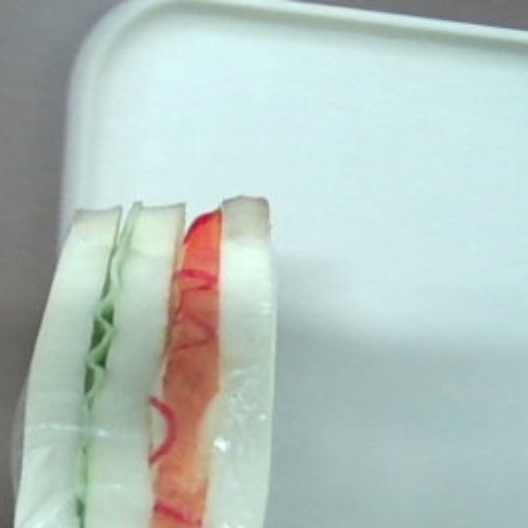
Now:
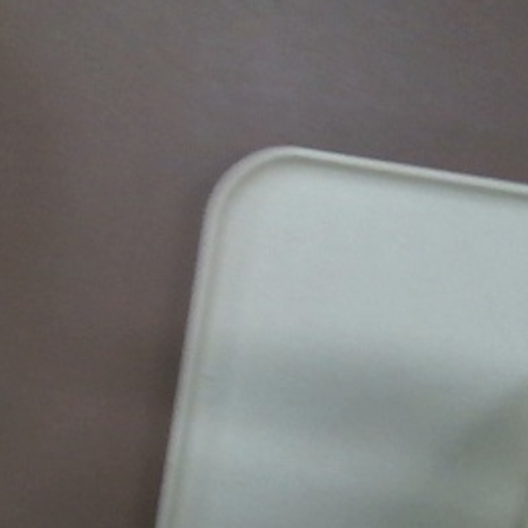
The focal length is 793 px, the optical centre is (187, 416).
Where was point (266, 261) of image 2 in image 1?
[157, 150]
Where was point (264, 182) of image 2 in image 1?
[146, 41]
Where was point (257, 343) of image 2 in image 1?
hidden
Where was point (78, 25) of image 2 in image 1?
out of view
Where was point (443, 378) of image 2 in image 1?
[389, 286]
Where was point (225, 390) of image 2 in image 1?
hidden
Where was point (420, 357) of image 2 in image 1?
[360, 262]
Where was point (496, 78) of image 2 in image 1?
out of view
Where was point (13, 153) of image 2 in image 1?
out of view
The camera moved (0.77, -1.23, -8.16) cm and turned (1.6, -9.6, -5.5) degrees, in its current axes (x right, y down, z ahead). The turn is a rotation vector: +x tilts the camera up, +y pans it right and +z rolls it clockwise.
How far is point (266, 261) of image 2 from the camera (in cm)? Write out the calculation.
Match in image 1: (157, 150)
Lens distortion: small
Corrected for the turn = (157, 150) rotated by (-1.6, 9.6, 5.5) degrees = (315, 177)
Disparity in y = 177 − 261 = -84 px
Pixels from centre = 177 − 416 = -239 px
Depth = (focal length × move down − pixels from centre × move ahead) / disparity = (793 × (-1.23) − (-239) × (-8.16)) / (-84) = (-975.39 − 1950.24) / (-84) = -2925.63 / (-84) = 34.8 cm
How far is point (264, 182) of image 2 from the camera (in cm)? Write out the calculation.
Match in image 1: (146, 41)
Lens distortion: small
Corrected for the turn = (146, 41) rotated by (-1.6, 9.6, 5.5) degrees = (314, 69)
Disparity in y = 69 − 182 = -113 px
Pixels from centre = 69 − 416 = -347 px
Depth = (focal length × move down − pixels from centre × move ahead) / disparity = (793 × (-1.23) − (-347) × (-8.16)) / (-113) = (-975.39 − 2831.52) / (-113) = -3806.91 / (-113) = 33.7 cm
